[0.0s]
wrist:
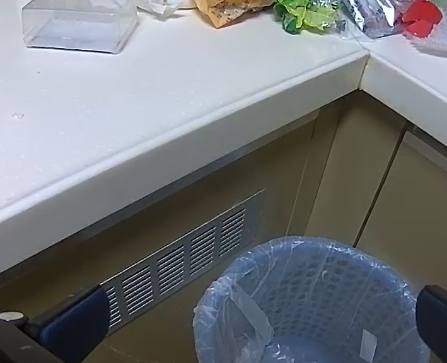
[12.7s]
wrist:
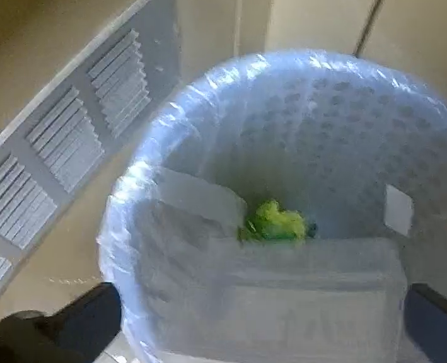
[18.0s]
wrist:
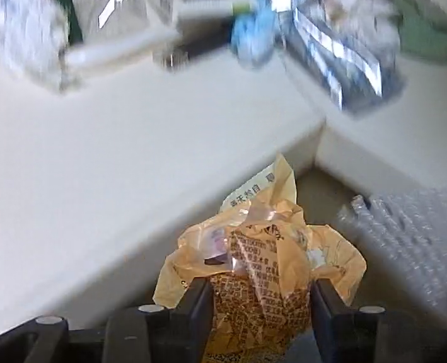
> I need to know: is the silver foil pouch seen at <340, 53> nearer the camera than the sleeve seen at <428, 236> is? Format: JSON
{"answer": false}
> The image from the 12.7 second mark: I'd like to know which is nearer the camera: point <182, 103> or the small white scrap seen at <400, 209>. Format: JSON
{"answer": "point <182, 103>"}
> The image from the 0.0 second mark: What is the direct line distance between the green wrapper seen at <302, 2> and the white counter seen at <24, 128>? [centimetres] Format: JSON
{"answer_cm": 25.0}
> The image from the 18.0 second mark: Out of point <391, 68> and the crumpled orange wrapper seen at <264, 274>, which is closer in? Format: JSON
{"answer": "crumpled orange wrapper seen at <264, 274>"}
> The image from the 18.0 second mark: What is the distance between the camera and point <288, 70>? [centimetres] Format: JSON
{"answer_cm": 35.6}
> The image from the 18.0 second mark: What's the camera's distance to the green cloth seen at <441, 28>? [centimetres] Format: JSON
{"answer_cm": 39.0}
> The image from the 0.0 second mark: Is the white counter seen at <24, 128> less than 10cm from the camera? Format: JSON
{"answer": false}
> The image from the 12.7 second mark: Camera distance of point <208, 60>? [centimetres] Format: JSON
{"answer_cm": 28.1}
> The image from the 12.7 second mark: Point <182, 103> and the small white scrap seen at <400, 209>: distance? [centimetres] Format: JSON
{"answer_cm": 19.4}
